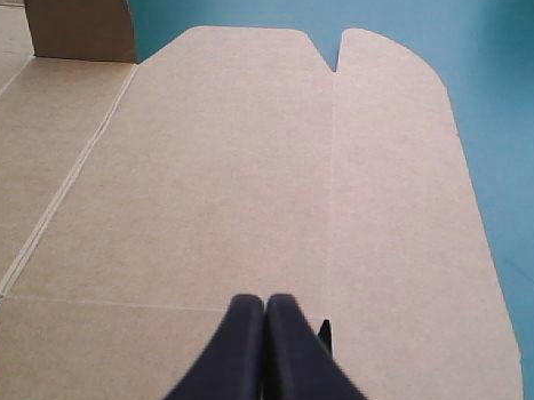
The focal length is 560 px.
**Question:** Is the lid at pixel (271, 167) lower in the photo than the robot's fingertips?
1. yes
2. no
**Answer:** 2. no

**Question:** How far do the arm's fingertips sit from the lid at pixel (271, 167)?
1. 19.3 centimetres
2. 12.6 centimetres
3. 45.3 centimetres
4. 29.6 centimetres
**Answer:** 4. 29.6 centimetres

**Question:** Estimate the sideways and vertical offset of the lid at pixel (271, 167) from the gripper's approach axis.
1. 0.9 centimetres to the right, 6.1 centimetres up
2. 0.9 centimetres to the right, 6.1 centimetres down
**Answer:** 2. 0.9 centimetres to the right, 6.1 centimetres down

